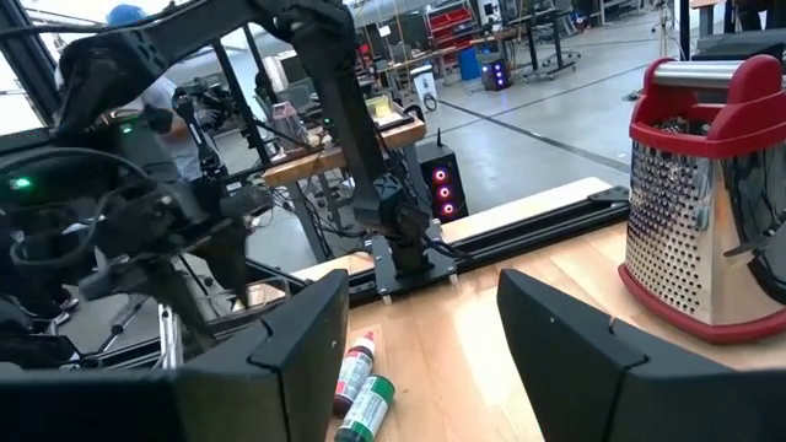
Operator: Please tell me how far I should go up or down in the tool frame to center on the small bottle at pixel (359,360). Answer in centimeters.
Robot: Move 26.5cm down.
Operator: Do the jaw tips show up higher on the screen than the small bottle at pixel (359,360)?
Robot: Yes.
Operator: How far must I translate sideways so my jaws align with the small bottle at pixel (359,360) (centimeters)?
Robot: Close to 4.9cm to the left.
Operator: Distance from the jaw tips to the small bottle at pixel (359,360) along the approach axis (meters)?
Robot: The small bottle at pixel (359,360) is 0.284m ahead.
